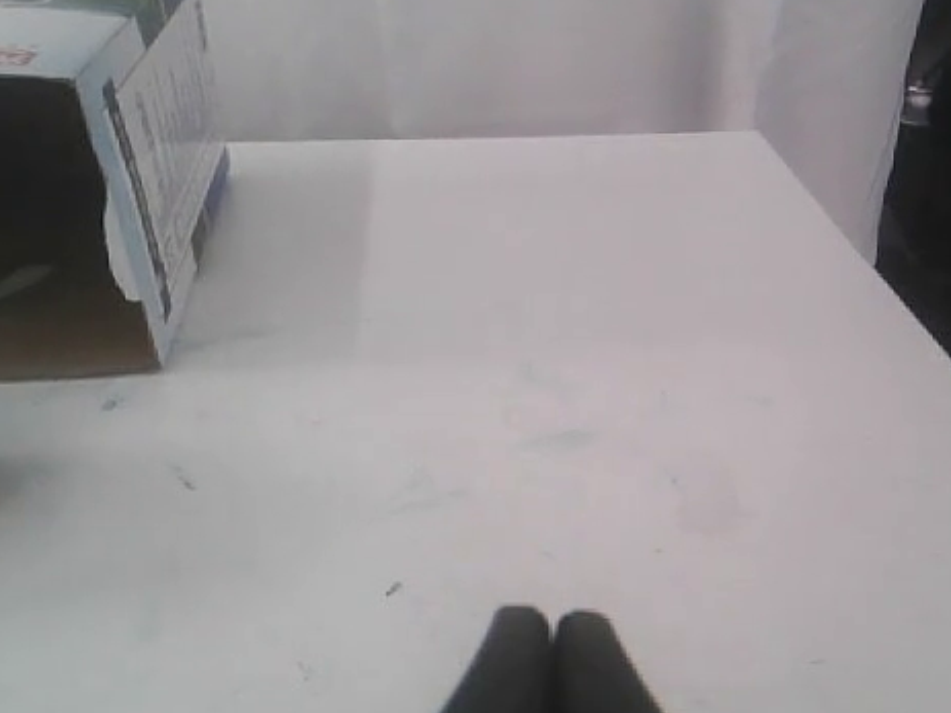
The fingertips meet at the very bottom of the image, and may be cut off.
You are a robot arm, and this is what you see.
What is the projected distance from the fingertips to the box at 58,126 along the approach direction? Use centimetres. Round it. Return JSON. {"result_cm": 31}
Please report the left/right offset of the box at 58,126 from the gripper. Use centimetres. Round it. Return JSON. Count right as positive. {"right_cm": -19}
